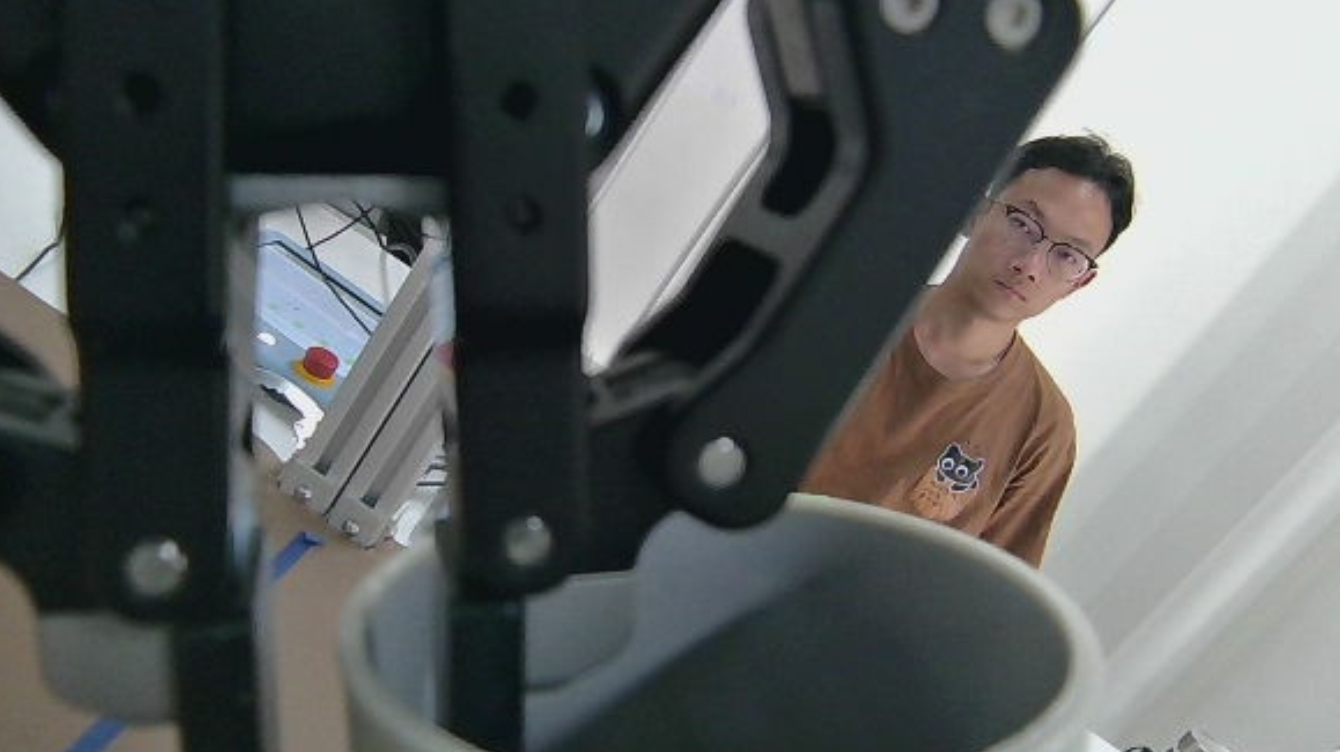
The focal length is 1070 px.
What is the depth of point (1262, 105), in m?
2.24
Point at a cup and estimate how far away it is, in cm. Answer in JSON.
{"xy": [822, 704], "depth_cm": 15.4}
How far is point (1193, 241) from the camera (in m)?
2.33
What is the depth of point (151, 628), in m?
0.10
